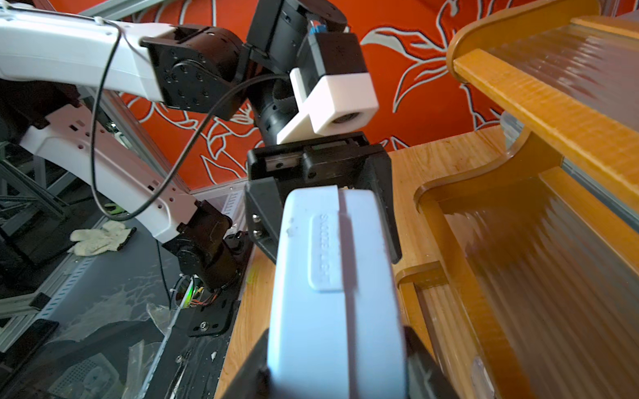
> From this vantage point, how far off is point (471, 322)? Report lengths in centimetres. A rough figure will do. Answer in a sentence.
From the lens, point (471, 322) is about 20 centimetres away.
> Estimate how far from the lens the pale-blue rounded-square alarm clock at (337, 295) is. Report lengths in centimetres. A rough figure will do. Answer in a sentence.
The camera sees the pale-blue rounded-square alarm clock at (337, 295) at a depth of 8 centimetres.
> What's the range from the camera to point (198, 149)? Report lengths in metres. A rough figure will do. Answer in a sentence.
From the viewpoint of this photo, point (198, 149) is 0.75 metres away.
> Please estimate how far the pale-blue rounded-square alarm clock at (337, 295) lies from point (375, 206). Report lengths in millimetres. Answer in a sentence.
The pale-blue rounded-square alarm clock at (337, 295) and point (375, 206) are 37 millimetres apart.
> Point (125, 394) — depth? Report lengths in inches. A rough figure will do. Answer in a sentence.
Seen from the camera, point (125, 394) lies at a depth of 17 inches.
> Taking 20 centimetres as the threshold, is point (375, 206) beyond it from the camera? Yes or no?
No.
